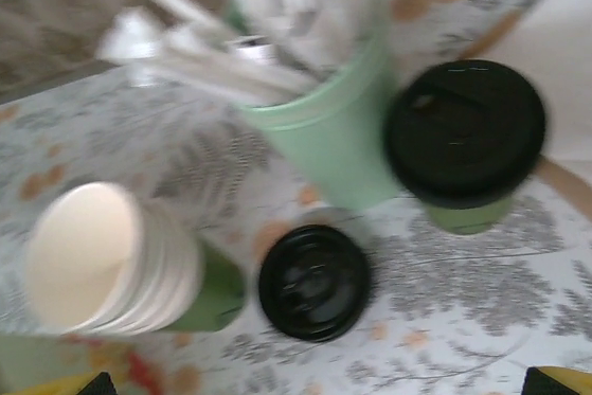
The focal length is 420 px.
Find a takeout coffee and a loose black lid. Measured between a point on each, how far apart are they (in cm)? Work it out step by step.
Takeout coffee: at (463, 137), depth ≈ 21.3 cm
Loose black lid: at (315, 283), depth ≈ 32.8 cm
Difference in the image plane ≈ 11.8 cm
Depth difference = 32.8 − 21.3 = 11.5 cm
Straight-line distance = √(difference in the image plane² + depth difference²) = √(11.8² + 11.5²) = 16.5 cm
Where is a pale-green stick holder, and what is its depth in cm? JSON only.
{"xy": [323, 127], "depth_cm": 23.6}
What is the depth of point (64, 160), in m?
0.520
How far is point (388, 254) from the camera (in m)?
0.334
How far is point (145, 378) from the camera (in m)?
0.371
